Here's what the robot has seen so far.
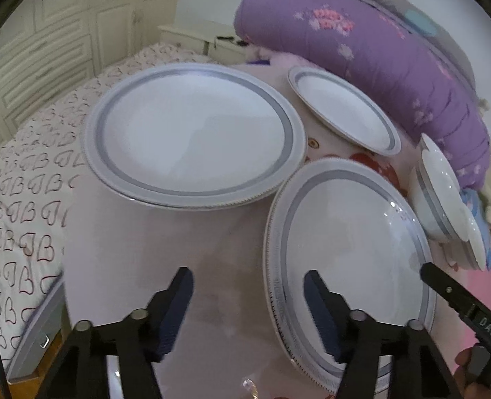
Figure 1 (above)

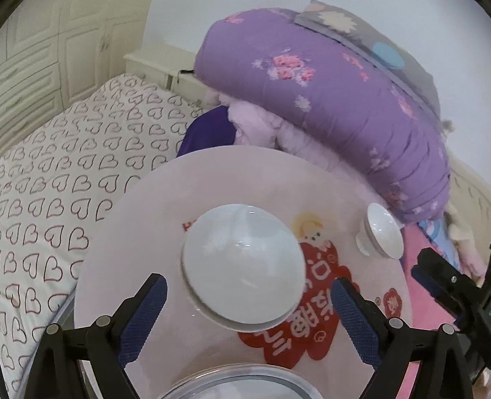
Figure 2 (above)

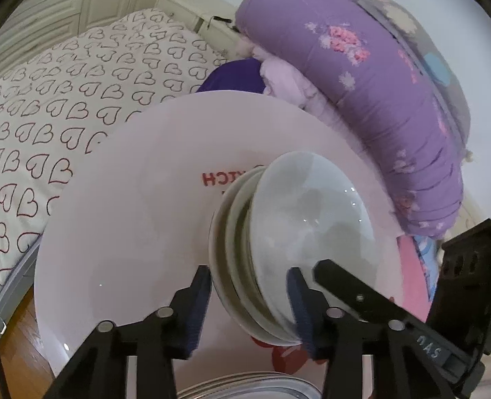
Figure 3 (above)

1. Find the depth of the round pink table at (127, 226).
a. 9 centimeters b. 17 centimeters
b
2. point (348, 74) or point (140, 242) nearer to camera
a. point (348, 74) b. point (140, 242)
b
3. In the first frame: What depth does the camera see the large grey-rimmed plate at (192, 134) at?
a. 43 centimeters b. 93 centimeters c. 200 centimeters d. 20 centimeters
d
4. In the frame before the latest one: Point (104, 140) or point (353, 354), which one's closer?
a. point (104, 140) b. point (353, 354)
b
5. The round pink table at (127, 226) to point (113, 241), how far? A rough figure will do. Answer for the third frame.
2 centimeters.
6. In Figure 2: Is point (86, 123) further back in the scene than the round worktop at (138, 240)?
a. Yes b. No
a
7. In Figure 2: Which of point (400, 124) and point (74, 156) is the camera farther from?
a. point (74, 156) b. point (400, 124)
a
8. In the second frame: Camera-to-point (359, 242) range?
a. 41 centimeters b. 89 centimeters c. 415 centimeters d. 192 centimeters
a
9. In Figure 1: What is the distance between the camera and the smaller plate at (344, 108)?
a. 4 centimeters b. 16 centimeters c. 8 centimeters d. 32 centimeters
d
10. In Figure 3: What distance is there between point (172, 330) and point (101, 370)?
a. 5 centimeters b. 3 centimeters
b
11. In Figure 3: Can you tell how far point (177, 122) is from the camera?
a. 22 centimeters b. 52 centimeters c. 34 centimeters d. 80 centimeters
a
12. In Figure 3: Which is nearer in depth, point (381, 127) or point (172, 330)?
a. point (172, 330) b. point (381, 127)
a
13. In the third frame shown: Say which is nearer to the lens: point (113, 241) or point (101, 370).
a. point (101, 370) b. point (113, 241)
a
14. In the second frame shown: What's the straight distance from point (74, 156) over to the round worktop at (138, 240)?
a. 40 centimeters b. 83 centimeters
b
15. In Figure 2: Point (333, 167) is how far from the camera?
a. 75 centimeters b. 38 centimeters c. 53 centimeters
a
